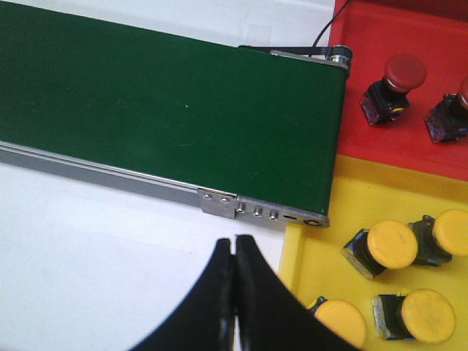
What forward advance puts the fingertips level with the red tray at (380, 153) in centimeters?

24.1 centimetres

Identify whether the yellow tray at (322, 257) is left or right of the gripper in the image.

Right

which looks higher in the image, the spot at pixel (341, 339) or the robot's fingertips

The robot's fingertips

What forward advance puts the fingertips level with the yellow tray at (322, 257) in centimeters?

19.9 centimetres

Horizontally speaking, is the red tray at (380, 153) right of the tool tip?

Yep

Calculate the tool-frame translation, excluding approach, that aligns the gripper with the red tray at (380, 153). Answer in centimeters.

14.2 centimetres right, 4.2 centimetres down

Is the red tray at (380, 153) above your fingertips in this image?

Yep

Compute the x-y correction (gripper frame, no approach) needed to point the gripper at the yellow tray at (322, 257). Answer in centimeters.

8.3 centimetres right, 13.3 centimetres down

